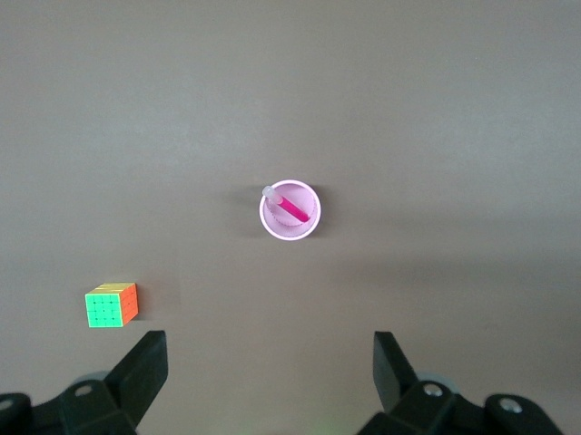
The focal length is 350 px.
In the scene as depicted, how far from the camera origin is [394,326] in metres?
0.640

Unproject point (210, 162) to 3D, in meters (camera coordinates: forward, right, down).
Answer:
(0.608, -0.143, -0.102)

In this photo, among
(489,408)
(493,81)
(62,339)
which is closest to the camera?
(489,408)

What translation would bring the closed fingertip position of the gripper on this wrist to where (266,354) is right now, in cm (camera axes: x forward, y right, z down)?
(49.1, -3.9, 18.7)

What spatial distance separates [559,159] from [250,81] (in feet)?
1.768

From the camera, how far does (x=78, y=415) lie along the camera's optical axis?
0.305ft

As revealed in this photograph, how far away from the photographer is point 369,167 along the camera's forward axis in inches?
23.68

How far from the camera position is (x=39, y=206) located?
626mm

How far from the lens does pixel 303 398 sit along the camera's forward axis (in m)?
0.666

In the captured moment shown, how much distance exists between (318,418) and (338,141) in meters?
0.519

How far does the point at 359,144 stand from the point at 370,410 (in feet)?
1.627

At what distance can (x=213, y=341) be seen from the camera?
2.147 feet

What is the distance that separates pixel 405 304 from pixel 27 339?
712 millimetres

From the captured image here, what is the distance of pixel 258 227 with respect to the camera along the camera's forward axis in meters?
0.621

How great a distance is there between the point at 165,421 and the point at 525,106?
2.850 feet

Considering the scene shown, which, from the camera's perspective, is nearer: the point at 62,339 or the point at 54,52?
the point at 54,52

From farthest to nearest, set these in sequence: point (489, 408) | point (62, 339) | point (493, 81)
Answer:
1. point (62, 339)
2. point (493, 81)
3. point (489, 408)

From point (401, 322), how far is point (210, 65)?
1.834ft

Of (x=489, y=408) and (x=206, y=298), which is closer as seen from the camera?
(x=489, y=408)

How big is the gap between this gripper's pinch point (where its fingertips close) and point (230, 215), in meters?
0.472

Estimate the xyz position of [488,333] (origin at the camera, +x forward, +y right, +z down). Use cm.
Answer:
(63.7, 35.7, 20.6)

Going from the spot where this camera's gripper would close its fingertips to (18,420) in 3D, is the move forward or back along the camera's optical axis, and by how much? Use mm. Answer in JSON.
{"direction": "back", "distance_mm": 69}

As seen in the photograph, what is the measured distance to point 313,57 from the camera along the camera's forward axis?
1.895ft

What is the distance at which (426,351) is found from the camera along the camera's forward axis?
645 millimetres

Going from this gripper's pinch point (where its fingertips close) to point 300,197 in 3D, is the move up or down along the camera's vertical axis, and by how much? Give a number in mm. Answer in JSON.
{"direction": "up", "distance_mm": 104}

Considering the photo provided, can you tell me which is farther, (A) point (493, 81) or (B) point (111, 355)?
(B) point (111, 355)

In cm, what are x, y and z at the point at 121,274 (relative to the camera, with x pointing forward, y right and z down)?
(64.1, -31.4, 9.7)
